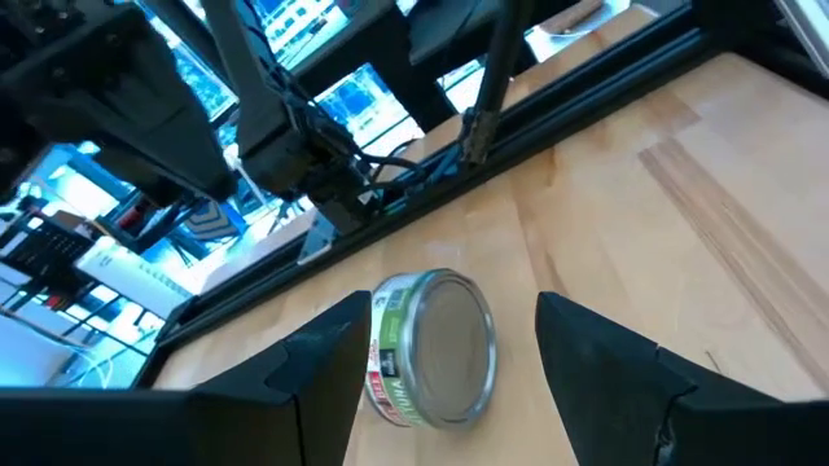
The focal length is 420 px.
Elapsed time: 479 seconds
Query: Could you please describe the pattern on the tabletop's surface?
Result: The tabletop has a wood grain pattern with some darker streaks.
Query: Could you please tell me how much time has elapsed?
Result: 479 seconds
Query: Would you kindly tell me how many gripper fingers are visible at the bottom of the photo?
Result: There are two gripper fingers visible.
Query: What's the left/right, up/down, in/out move that gets the jaws onto the can at (434, 348) in cm? A rough figure will do. Write numbers in words.
Result: left: zero centimetres, down: seven centimetres, forward: eight centimetres
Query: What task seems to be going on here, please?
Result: Picking up a can
